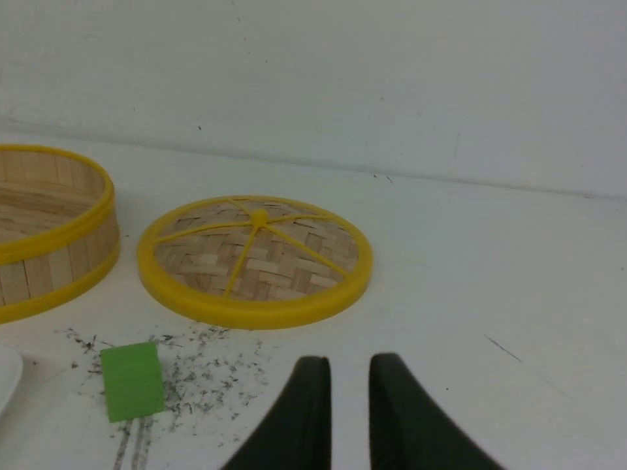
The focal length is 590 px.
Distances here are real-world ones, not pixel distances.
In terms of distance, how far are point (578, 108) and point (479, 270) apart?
29.4 cm

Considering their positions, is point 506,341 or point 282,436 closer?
point 282,436

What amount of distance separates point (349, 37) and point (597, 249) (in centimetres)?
38.3

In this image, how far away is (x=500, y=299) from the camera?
54.8cm

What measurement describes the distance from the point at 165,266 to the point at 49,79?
1.405 feet

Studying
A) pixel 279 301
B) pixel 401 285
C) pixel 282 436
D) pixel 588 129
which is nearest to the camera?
pixel 282 436

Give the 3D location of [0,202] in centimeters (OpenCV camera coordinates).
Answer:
(-30.5, -3.2, 58.9)

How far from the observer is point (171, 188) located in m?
0.719

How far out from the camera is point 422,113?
0.768 metres

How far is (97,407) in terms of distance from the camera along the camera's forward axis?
0.398 metres

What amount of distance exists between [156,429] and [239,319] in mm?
118

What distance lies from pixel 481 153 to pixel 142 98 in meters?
0.457

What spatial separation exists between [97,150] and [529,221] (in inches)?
22.38

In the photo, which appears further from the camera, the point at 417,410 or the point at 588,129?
the point at 588,129

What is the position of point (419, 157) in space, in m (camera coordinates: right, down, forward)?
(0.143, -0.104, 0.797)

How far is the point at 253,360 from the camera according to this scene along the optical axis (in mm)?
450

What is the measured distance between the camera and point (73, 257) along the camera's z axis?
0.490m

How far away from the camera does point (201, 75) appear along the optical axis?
779mm

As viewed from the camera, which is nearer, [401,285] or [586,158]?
[401,285]

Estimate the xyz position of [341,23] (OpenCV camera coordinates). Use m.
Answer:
(0.034, -0.258, 0.728)

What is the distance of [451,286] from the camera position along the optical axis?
0.564 meters

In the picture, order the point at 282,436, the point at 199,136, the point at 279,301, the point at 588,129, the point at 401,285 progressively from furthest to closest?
the point at 199,136 > the point at 588,129 > the point at 401,285 > the point at 279,301 > the point at 282,436

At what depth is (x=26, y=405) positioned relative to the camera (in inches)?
15.59
